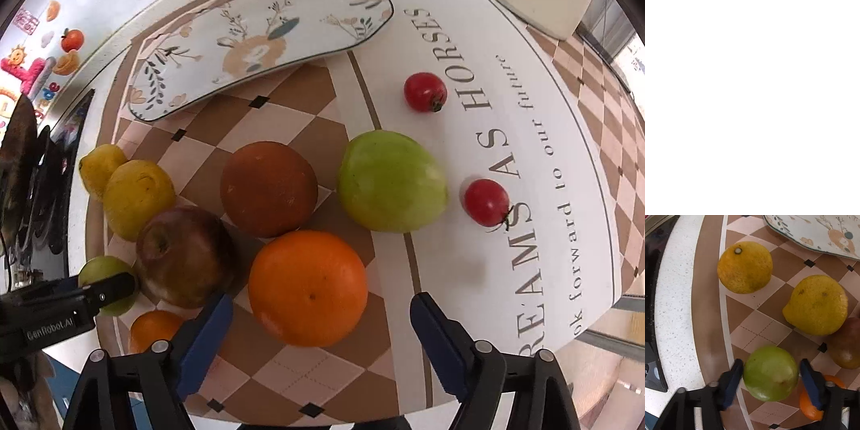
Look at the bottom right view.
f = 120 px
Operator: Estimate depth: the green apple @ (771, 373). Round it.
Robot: 8 cm
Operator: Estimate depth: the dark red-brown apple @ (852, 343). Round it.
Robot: 8 cm
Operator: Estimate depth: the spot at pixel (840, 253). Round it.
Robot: 12 cm
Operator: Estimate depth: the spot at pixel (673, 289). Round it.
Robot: 15 cm
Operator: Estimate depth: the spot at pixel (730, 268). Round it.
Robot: 10 cm
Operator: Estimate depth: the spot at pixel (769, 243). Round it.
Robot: 14 cm
